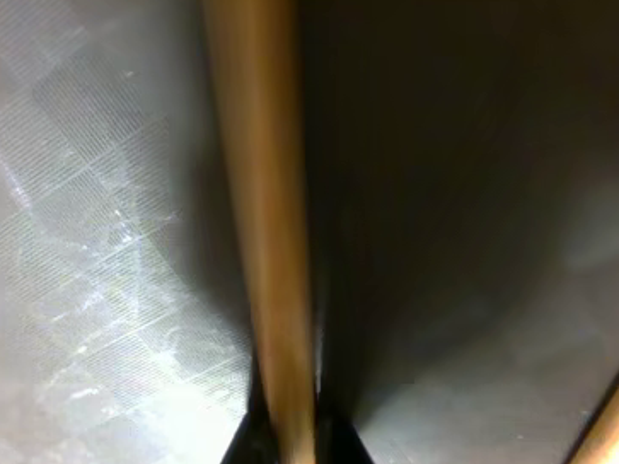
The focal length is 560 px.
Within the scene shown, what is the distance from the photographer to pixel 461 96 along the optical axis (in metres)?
0.071

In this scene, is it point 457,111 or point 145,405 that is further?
point 145,405

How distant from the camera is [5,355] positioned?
90mm

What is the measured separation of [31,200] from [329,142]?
43 millimetres

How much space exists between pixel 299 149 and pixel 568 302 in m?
0.046

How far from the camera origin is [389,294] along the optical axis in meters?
0.084

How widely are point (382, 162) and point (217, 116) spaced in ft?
0.075

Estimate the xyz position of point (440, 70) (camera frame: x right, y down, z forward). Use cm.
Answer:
(1.6, -2.0, 7.0)

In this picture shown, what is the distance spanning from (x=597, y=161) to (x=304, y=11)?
4.3cm

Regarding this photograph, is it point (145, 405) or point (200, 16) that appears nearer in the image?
point (200, 16)

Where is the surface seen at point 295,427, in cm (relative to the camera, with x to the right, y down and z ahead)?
(-0.2, 3.1, 8.8)

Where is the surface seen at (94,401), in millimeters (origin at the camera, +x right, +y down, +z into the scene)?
(-37, 29, 94)

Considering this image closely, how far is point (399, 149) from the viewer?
0.074 meters

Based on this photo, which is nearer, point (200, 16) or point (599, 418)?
point (200, 16)

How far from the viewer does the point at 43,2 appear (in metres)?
0.067

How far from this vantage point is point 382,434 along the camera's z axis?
94 mm

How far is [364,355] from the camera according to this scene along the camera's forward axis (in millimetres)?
88

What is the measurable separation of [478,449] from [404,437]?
0.042ft

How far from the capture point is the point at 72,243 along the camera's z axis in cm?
8.1

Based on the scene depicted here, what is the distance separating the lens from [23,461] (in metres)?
0.100

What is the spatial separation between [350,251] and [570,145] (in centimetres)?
3.2
